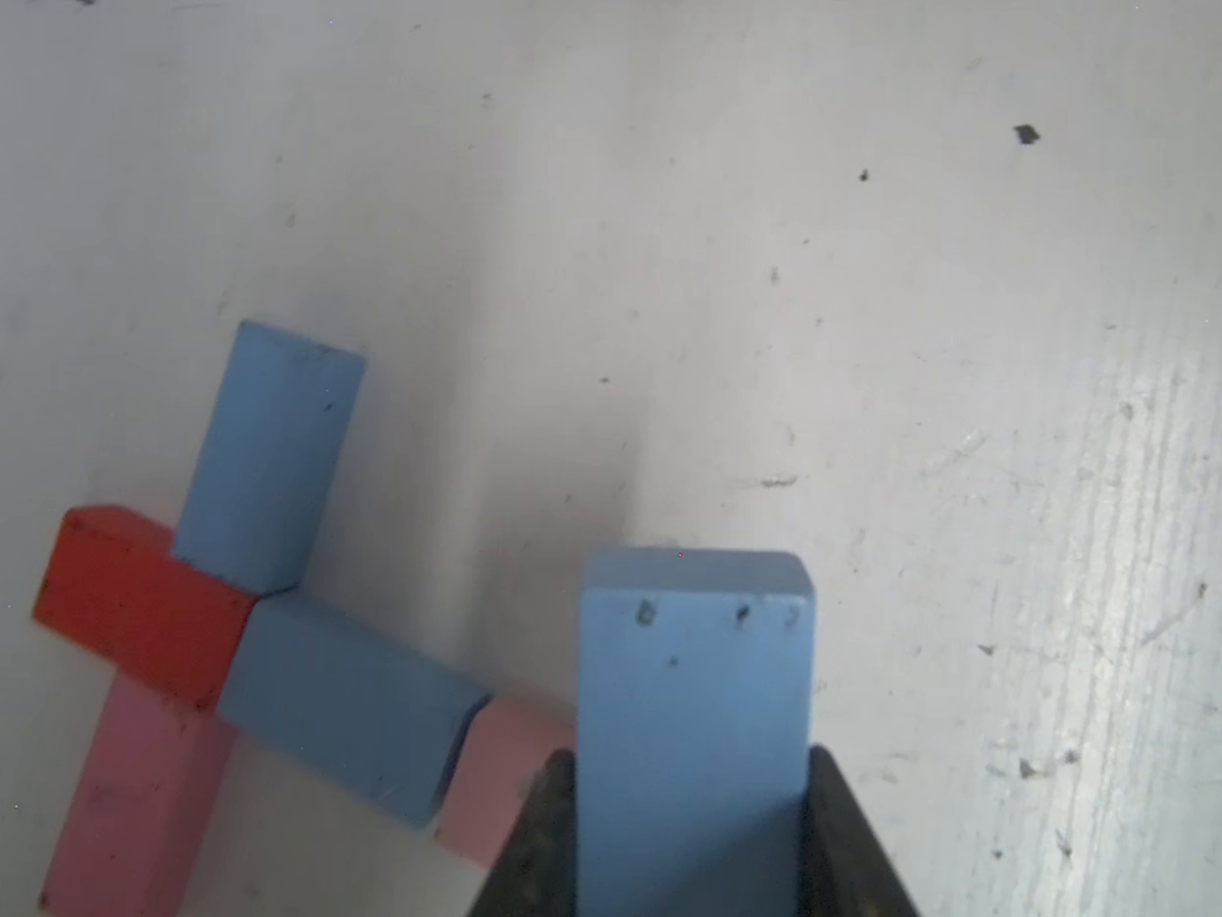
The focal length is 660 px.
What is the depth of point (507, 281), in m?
0.176
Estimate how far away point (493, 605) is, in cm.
17.0
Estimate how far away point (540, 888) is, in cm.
6.9
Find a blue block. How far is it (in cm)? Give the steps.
Position in the image: (692, 691)
Endpoints: (577, 774), (805, 780)
Size in pixels = √((805 − 577)² + (780 − 774)²) = 228 px
Physical size ≈ 2.7 cm
Distance from the camera = focal length × physical size / size in pixels = 660 × 2.7 / 228 = 7.8 cm
